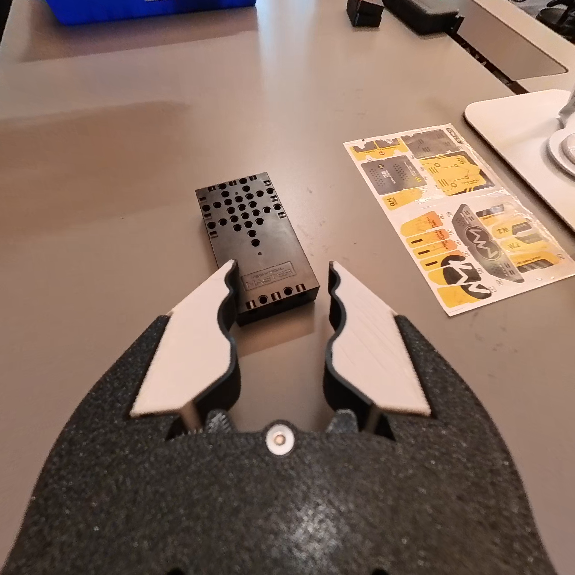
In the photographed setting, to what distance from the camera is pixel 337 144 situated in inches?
9.61

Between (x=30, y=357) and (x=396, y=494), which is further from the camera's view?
(x=30, y=357)

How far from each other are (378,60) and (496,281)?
32.2cm

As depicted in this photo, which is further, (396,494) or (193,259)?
(193,259)

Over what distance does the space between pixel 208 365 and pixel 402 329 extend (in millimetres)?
68

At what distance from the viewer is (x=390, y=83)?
29.3 centimetres

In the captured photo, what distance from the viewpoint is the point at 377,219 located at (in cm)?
20.7

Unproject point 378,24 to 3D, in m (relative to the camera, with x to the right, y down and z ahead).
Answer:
(0.132, -0.381, 0.350)

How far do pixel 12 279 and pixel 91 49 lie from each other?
31.6 cm

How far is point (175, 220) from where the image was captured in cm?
19.7

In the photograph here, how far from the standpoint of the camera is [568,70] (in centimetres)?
32.6

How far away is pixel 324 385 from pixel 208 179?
206mm

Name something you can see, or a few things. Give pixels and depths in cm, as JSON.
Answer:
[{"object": "black perforated block", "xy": [255, 246], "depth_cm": 16.8}]

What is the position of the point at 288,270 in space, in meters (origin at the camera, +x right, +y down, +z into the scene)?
(0.001, -0.011, 0.155)

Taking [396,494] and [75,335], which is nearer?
[396,494]

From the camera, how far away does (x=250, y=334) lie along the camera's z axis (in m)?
0.161

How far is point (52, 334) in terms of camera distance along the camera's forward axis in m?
0.155

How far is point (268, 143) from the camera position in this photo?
239 millimetres
